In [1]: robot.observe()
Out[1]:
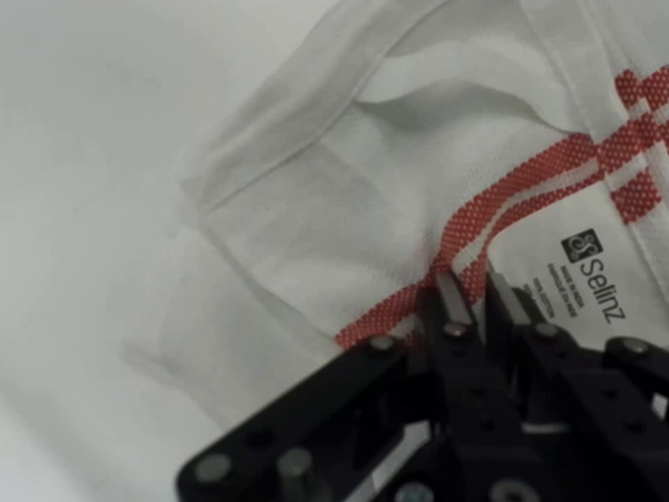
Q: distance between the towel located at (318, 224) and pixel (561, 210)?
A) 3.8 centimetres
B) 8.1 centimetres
B)
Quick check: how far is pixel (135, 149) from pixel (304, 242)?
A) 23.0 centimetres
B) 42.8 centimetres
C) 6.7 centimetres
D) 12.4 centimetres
C)
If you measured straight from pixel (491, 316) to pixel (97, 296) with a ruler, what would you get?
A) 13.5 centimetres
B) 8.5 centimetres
A)
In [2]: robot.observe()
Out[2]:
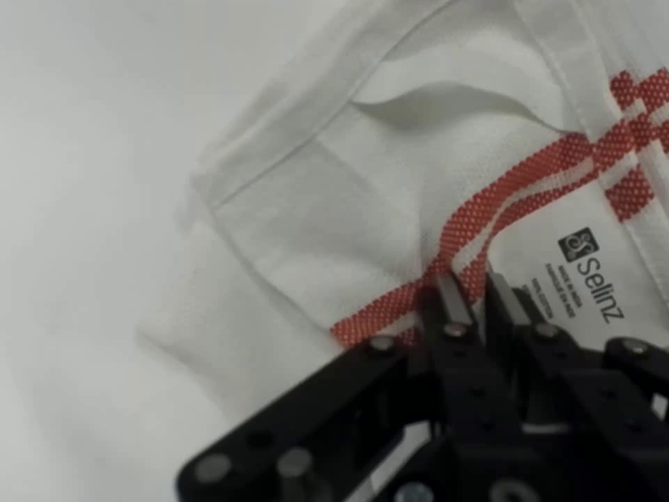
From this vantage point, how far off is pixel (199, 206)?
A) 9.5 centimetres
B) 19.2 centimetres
B)
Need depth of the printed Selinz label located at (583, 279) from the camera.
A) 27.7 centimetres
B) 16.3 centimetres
B)
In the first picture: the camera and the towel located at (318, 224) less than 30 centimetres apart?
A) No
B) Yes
B)
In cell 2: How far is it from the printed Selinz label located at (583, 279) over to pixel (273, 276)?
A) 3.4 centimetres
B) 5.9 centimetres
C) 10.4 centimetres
C)
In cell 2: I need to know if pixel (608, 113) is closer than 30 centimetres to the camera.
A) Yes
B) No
A)
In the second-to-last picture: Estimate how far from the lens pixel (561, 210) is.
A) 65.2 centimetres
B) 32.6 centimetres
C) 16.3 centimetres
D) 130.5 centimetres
C)
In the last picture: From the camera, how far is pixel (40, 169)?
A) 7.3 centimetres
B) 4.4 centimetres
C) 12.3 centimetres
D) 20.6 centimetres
D)
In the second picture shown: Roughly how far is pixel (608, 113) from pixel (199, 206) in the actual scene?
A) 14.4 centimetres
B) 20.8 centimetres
A)
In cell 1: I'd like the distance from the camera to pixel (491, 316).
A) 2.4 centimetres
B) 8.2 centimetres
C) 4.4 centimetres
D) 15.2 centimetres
D)
